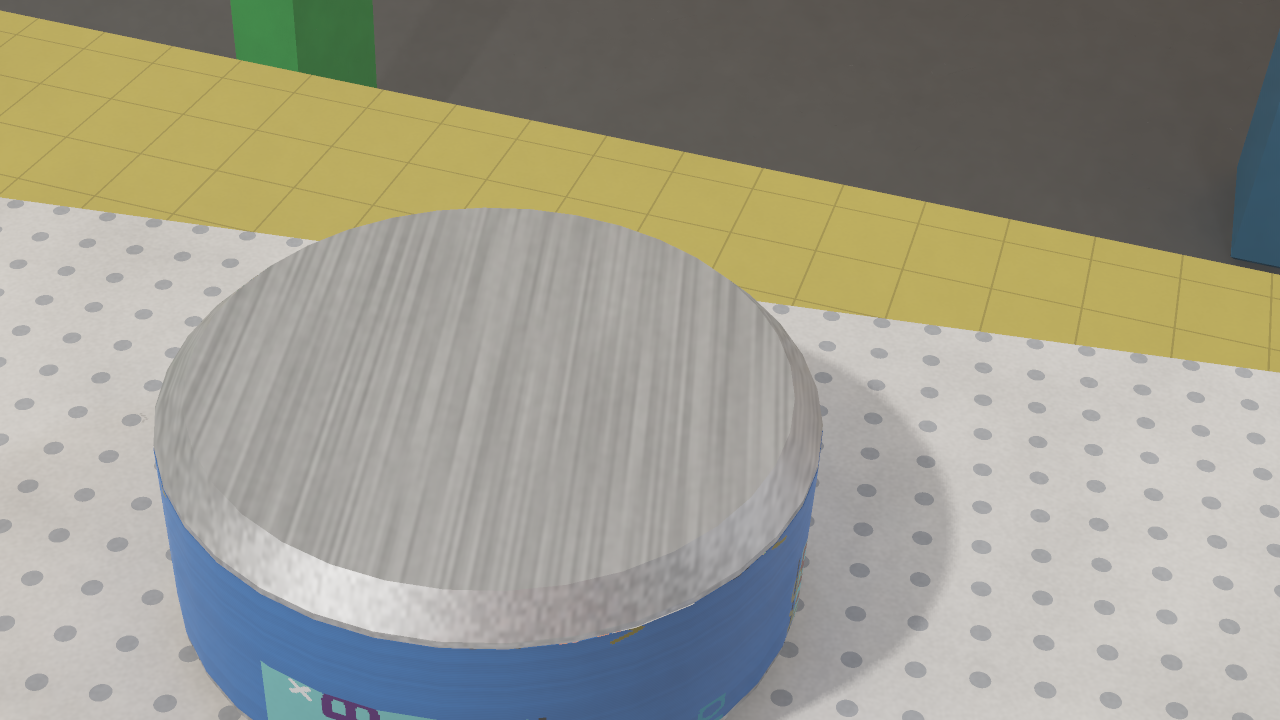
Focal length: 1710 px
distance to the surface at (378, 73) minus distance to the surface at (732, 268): 141cm.
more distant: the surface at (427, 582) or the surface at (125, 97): The surface at (125, 97).
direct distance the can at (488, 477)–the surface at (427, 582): 2cm.
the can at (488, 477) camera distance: 20cm.
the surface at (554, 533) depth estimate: 20cm.
